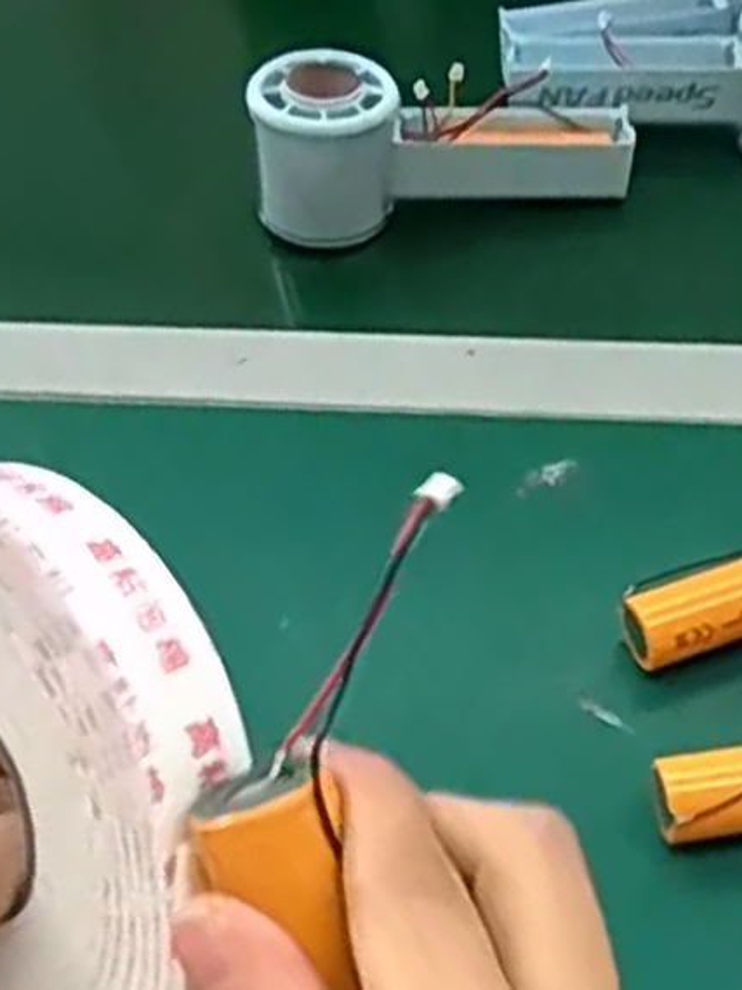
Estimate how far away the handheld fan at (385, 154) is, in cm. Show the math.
Endpoints: (255, 156), (628, 114)
Physical size ~ 15.1 cm
Apparent size = sqrt((628 - 255)**2 + (156 - 114)**2) = 375 px
Focal length ~ 1270 px
Depth = focal length * physical size / apparent size = 1270 * 15.1 / 375 = 51.1 cm
